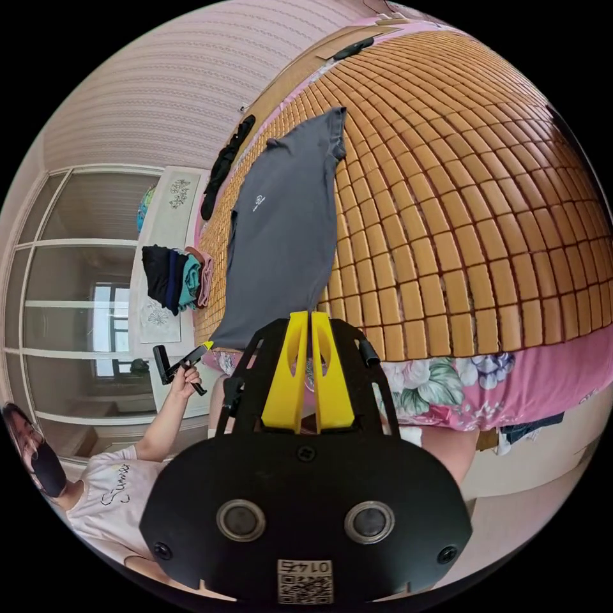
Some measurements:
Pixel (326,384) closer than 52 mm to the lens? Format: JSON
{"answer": false}
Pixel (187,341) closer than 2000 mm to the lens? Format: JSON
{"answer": true}
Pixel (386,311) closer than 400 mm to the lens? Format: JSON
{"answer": true}
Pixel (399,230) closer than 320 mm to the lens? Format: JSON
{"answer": true}
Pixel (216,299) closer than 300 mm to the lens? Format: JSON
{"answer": false}
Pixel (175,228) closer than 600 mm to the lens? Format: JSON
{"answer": false}
